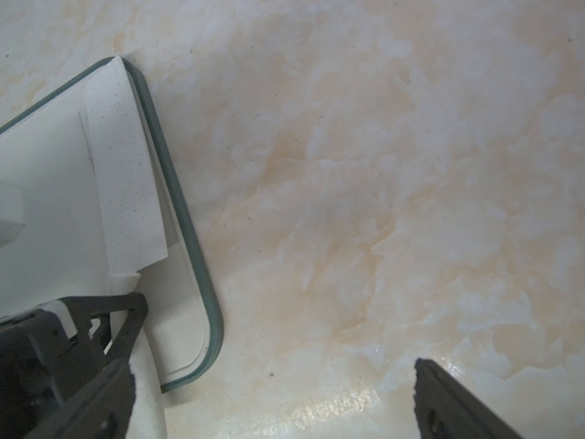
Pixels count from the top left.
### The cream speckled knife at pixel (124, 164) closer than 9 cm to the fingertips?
No.

